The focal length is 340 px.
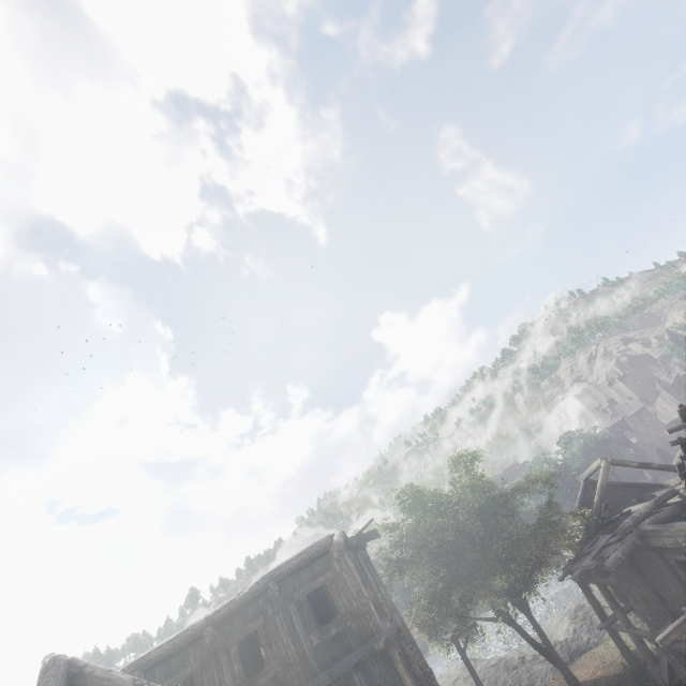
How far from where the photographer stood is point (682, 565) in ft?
48.2

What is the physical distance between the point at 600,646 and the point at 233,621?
25828 mm

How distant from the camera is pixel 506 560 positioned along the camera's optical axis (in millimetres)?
22953

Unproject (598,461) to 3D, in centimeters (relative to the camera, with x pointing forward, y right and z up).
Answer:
(2297, 1712, -793)

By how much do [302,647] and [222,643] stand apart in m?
2.46

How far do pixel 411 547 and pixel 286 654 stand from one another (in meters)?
12.6

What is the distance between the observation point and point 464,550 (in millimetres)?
20094

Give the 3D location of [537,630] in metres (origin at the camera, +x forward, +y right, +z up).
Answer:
(20.11, 11.41, -16.87)

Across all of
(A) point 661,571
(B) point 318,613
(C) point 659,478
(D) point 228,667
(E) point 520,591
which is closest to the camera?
(D) point 228,667

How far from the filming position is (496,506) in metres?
20.3

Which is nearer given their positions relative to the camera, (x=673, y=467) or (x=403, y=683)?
(x=403, y=683)

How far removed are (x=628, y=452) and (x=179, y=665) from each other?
7803cm

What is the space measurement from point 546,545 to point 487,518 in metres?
3.54

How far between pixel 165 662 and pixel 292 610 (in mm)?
4004

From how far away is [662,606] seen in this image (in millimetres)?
16297

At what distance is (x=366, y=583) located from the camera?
12125 mm

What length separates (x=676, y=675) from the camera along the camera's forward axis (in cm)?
1579

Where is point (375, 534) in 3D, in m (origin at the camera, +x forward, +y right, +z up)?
(14.48, 1.38, -8.08)

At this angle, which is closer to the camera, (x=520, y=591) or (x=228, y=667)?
(x=228, y=667)

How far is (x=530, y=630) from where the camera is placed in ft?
123

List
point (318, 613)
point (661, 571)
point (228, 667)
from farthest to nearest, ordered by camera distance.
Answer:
1. point (661, 571)
2. point (318, 613)
3. point (228, 667)

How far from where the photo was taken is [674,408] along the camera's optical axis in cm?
6219
